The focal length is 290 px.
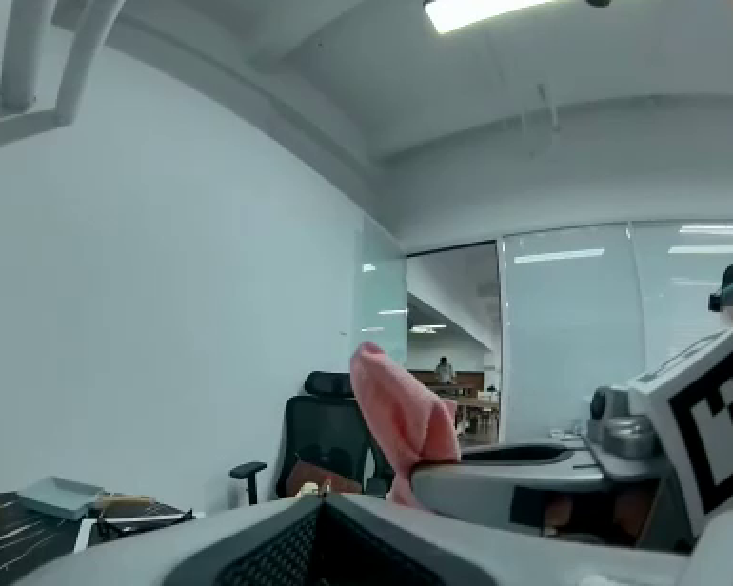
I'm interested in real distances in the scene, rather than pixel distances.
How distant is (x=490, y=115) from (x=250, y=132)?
2266mm

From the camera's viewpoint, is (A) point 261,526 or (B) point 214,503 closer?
(A) point 261,526

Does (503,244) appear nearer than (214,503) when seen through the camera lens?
No

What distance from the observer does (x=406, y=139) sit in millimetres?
3074

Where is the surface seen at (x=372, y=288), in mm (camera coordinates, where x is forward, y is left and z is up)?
(2458, -49, 42)

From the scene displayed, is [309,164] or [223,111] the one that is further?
[309,164]

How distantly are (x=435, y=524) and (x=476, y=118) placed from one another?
3.363 m

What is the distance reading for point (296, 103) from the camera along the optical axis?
2.226m

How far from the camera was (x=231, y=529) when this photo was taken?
58 mm

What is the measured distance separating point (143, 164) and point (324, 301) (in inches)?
51.47

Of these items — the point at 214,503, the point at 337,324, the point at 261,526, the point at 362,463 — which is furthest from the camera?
the point at 337,324

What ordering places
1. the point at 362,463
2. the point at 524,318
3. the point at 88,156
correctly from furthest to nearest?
the point at 524,318 → the point at 362,463 → the point at 88,156

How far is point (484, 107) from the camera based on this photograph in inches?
100.40

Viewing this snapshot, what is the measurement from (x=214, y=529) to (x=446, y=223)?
9.982ft

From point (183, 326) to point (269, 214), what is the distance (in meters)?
0.836

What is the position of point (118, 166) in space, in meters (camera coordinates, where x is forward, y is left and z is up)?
(0.929, 0.989, 0.585)

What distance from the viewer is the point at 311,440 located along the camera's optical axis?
139.2 cm

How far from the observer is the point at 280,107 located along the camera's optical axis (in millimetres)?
2120

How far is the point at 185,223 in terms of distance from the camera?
1.167 m

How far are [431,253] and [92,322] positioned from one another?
2818 mm

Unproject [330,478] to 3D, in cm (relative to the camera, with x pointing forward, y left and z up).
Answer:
(115.0, 15.2, -86.0)

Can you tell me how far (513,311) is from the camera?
239.6 centimetres

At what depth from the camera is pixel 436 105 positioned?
261.8 cm
